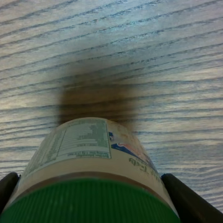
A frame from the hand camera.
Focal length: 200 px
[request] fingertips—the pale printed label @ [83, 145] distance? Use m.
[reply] 0.025 metres
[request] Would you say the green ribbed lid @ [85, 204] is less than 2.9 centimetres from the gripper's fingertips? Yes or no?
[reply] no
